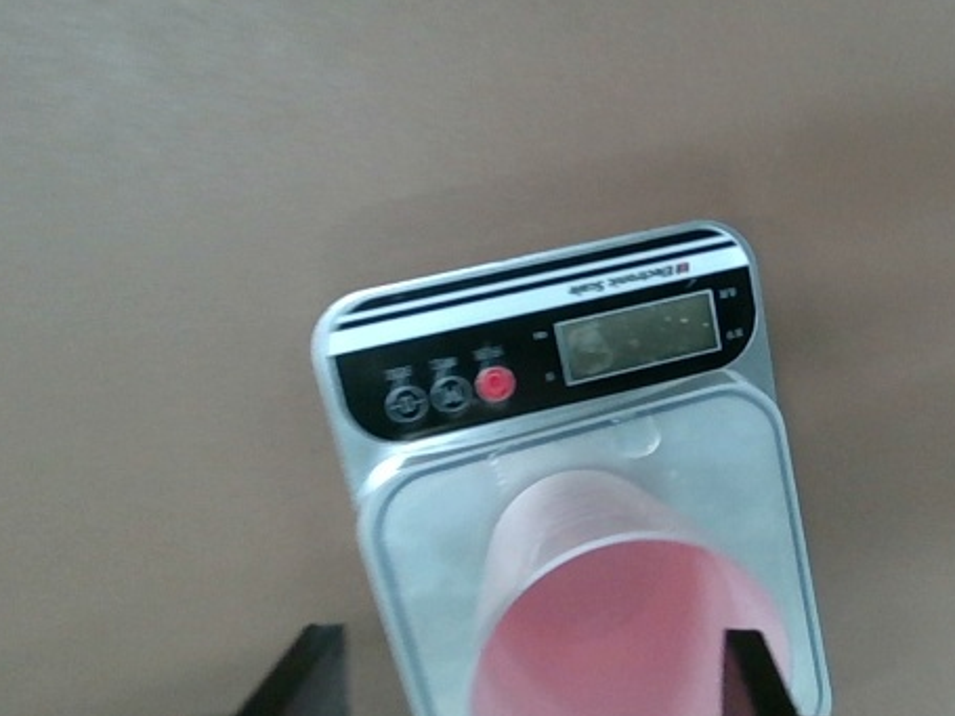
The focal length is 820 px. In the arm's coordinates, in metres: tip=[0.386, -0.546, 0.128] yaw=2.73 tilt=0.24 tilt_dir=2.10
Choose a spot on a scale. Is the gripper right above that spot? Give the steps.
Scale: pixel (559, 427)
Spot straight below the gripper: (511, 564)
Offset right in the picture ≈ 0.024 m
Offset up in the picture ≈ 0.014 m
Picture right, in the arm's axes = (cos(yaw), sin(yaw)) = (cos(2.73), sin(2.73)) = (-0.916, 0.400)
Picture up, in the arm's axes = (-sin(yaw), cos(yaw)) = (-0.400, -0.916)
Move = offset right * picture right + offset up * picture up = 0.024 * (-0.916, 0.400) + 0.014 * (-0.400, -0.916) = (-0.028, -0.003) m
Goal = tip + move = (0.386, -0.546) + (-0.028, -0.003) = (0.358, -0.549) m
Length of the move = sqrt((-0.028)^2 + (-0.003)^2) = 0.028 m
Lined up (within 0.02 m)? 0.028 >= 0.02, so no
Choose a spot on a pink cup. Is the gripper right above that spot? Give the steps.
Pink cup: pixel (609, 607)
Spot straight below the gripper: (511, 564)
Offset right in the picture ≈ 0.041 m
Offset up in the picture ≈ -0.055 m
Picture right, in the arm's axes = (cos(yaw), sin(yaw)) = (cos(2.73), sin(2.73)) = (-0.916, 0.400)
Picture up, in the arm's axes = (-sin(yaw), cos(yaw)) = (-0.400, -0.916)
Move = offset right * picture right + offset up * picture up = 0.041 * (-0.916, 0.400) + (-0.055) * (-0.400, -0.916) = (-0.016, 0.067) m
Goal = tip + move = (0.386, -0.546) + (-0.016, 0.067) = (0.370, -0.479) m
Length of the move = sqrt((-0.016)^2 + 0.067^2) = 0.069 m
Lined up (within 0.02 m)? 0.069 >= 0.02, so no
